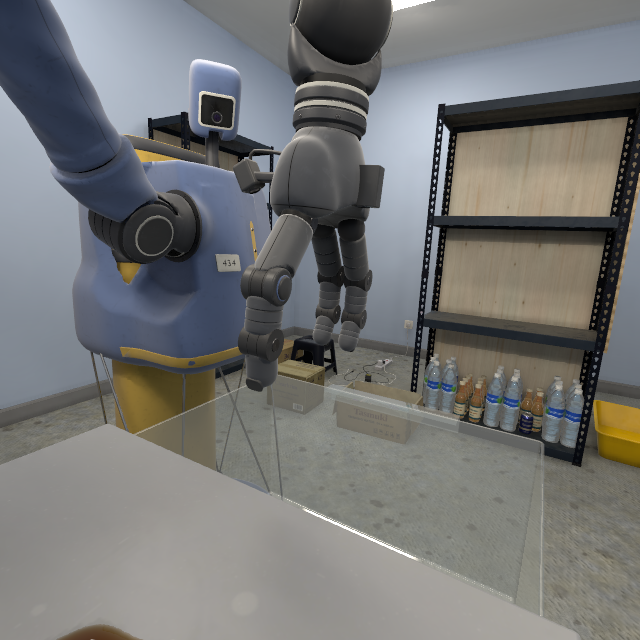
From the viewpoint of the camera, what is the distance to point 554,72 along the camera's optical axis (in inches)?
116.09

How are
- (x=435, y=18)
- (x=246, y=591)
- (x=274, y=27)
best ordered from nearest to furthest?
(x=246, y=591), (x=435, y=18), (x=274, y=27)

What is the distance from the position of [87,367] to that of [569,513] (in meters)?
2.73

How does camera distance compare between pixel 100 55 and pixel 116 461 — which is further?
pixel 100 55

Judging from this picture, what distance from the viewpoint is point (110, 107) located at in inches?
93.22

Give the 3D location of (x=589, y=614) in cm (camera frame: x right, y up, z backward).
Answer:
(81.7, -89.3, -116.1)

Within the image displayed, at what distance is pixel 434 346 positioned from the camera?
2.62 metres

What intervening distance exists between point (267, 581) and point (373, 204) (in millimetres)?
259

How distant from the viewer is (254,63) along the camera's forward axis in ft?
11.09

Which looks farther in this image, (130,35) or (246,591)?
(130,35)

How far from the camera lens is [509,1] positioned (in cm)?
254.2

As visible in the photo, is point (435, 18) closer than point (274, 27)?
Yes

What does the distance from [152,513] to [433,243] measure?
3.63m

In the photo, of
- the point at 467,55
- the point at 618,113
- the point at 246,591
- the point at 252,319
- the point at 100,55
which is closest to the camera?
the point at 246,591

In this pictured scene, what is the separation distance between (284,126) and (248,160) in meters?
3.98

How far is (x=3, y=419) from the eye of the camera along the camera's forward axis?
209.0 cm

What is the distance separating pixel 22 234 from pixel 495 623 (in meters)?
2.59

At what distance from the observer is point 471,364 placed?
8.254 ft

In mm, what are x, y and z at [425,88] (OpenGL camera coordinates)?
(943, 2070, -3425)

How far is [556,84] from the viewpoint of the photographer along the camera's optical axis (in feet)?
9.69

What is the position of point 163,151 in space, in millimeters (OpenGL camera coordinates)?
(-397, 428, -972)

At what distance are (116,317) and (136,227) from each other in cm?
27.8

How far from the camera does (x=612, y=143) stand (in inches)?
78.70
